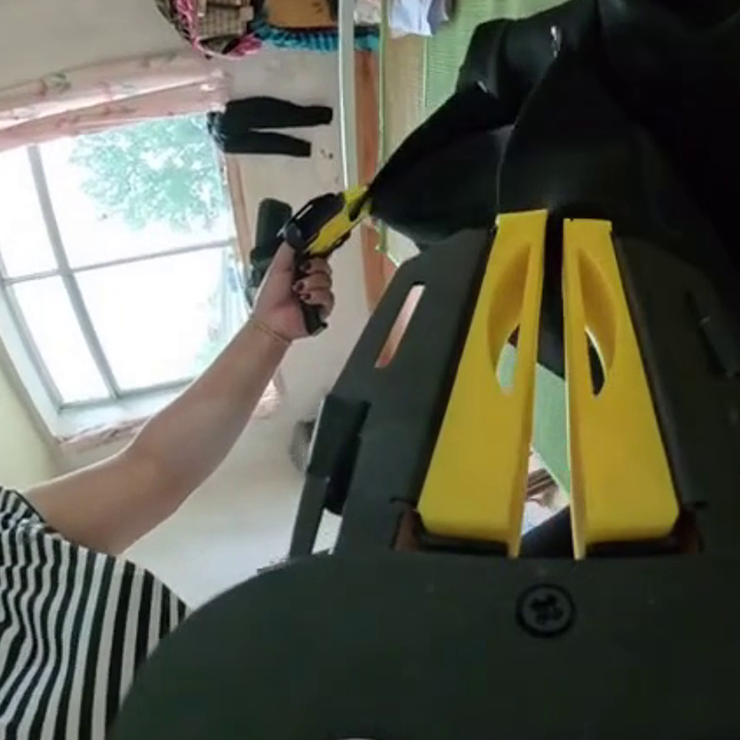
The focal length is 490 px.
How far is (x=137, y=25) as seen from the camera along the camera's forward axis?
2.857 m

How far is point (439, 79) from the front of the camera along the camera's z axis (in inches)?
33.14

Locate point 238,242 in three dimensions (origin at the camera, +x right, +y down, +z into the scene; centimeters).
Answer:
(-112.5, -98.9, 409.8)

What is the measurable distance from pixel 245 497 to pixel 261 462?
1.418ft

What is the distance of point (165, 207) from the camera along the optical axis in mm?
4048

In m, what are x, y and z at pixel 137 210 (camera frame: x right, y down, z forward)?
(-2.054, -1.188, 4.027)

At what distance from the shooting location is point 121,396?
17.408 ft

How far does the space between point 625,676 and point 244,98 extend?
3.897 metres

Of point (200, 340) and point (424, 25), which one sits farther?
point (200, 340)

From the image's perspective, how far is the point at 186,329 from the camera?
4.942 meters

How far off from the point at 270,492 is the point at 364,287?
2.612m

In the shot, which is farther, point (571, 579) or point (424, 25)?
point (424, 25)

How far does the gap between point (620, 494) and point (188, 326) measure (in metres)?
5.208

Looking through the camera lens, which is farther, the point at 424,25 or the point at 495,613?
the point at 424,25

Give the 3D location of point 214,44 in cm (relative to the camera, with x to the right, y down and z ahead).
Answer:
(-99.0, -165.6, 236.1)

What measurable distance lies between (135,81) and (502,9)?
3.441 m

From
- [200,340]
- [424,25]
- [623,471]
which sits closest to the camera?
[623,471]

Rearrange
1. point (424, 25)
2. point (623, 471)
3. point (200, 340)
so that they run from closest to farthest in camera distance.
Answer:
1. point (623, 471)
2. point (424, 25)
3. point (200, 340)

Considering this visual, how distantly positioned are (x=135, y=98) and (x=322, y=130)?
1441mm

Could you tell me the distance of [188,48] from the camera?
2.993 meters

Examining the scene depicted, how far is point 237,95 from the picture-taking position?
3293 millimetres

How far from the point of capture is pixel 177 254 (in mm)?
4391

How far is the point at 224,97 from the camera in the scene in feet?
10.669
